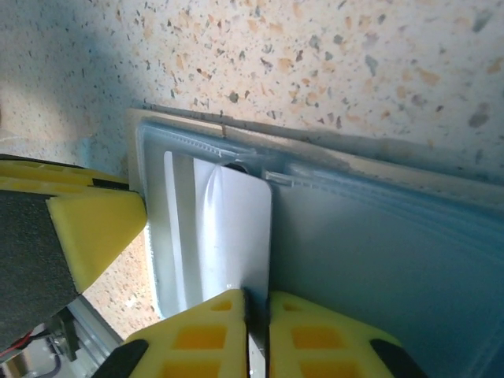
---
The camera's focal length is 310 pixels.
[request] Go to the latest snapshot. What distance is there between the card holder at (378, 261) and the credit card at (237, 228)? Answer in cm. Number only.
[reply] 4.0
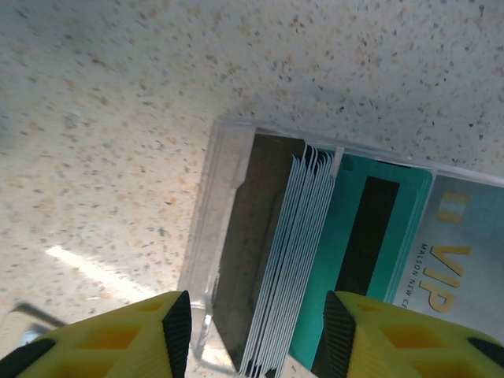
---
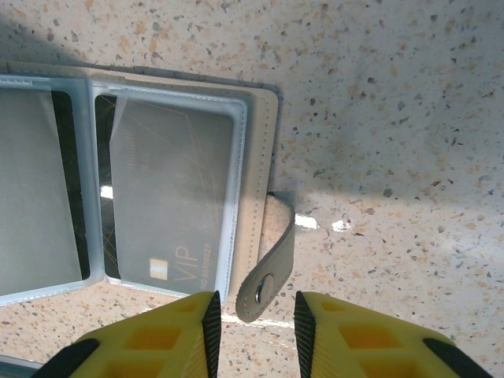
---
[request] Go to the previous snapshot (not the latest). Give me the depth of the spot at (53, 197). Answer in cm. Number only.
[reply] 16.0
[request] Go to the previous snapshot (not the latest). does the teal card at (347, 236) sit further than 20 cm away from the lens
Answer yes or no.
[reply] no
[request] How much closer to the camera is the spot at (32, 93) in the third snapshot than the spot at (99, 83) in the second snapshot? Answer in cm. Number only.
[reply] 3.8
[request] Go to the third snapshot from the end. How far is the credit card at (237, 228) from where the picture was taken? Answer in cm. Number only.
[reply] 9.3
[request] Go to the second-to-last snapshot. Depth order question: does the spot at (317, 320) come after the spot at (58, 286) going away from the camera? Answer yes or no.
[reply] no
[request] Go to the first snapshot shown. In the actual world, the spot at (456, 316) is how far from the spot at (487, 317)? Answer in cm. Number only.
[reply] 0.5
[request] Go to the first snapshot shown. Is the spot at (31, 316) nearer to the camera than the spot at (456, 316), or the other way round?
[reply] spot at (456, 316)
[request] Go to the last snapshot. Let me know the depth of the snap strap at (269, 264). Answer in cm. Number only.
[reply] 10.0
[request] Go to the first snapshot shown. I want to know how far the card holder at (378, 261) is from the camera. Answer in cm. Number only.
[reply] 7.2
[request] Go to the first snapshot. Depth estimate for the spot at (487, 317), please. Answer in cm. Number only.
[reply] 6.1
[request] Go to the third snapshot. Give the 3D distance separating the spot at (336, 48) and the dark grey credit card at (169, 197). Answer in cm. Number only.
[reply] 8.9
